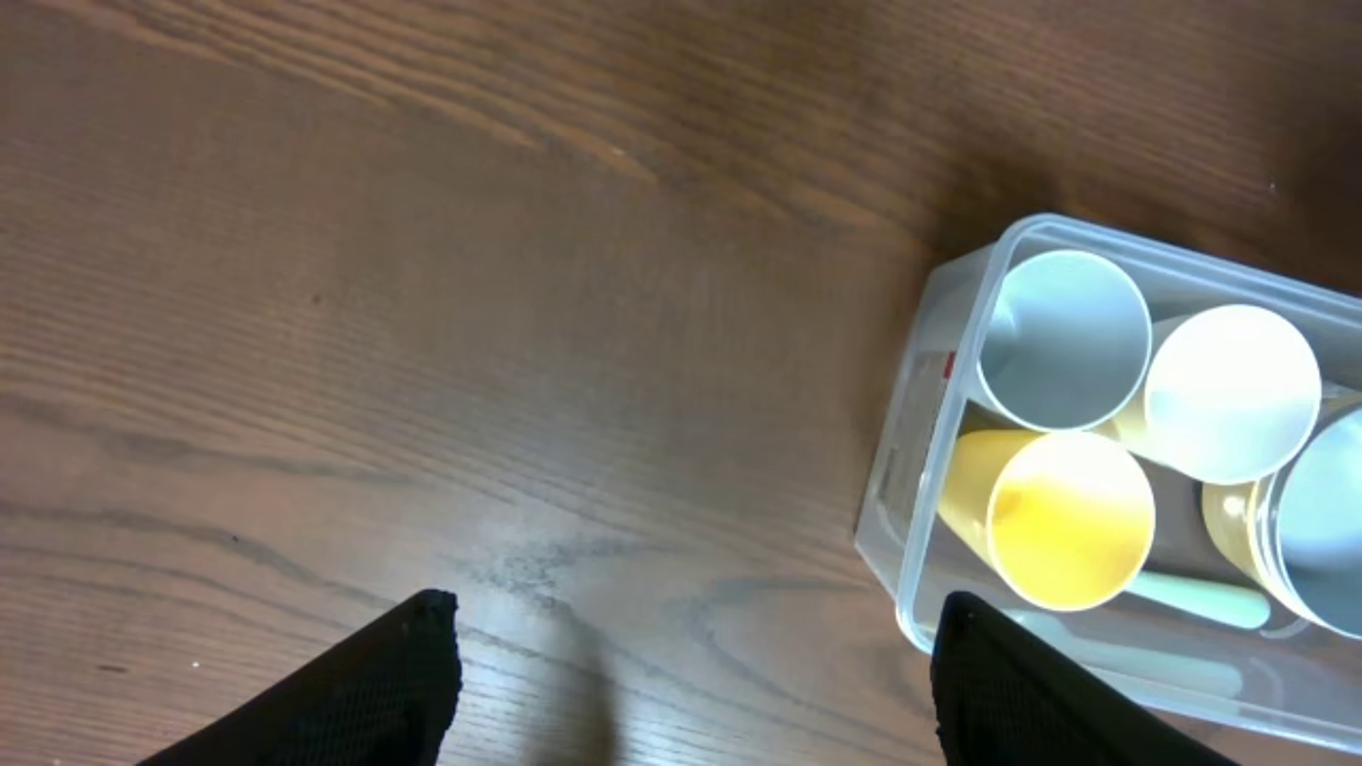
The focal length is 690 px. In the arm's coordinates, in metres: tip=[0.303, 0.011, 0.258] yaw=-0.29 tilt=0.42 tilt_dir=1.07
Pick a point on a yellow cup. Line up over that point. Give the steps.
Yellow cup: at (1048, 498)
Spot straight below the gripper: (636, 424)
Gap right in the picture ≈ 0.190 m
Gap up in the picture ≈ -0.030 m
Picture right, in the arm's axes = (cos(yaw), sin(yaw)) = (cos(-0.29), sin(-0.29)) = (0.958, -0.286)
Picture up, in the arm's axes = (-sin(yaw), cos(yaw)) = (0.286, 0.958)
Move = gap right × picture right + gap up × picture up = 0.190 × (0.958, -0.286) + (-0.030) × (0.286, 0.958) = (0.173, -0.083) m
Target = tip + move = (0.303, 0.011) + (0.173, -0.083) = (0.476, -0.072) m
Length of the move = √(0.173² + (-0.083)²) = 0.192 m
Lined up before the move (within 0.02 m)? 0.192 ≥ 0.02, so no
